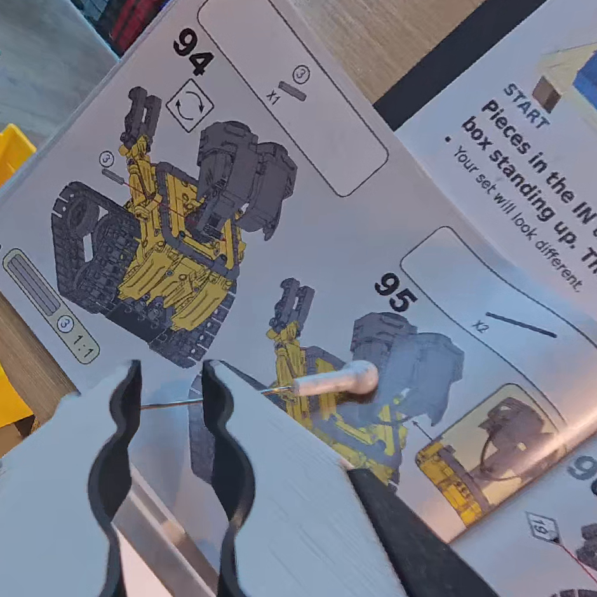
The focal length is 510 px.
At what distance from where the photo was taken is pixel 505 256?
0.174m

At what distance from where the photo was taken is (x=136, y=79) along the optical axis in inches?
6.96

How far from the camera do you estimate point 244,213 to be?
0.175 m

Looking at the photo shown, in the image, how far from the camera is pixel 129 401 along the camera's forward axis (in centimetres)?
11.4

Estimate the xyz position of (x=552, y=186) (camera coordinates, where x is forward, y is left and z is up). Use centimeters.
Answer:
(18.3, -7.0, 2.8)

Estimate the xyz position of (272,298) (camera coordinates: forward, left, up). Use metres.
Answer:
(0.169, 0.010, -0.002)

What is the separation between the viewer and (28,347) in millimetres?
168

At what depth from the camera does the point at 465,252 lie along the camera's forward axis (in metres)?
0.174

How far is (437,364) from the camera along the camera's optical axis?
0.161 m

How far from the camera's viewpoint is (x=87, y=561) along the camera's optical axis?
6.4 cm

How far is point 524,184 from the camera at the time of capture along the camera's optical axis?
0.602 feet
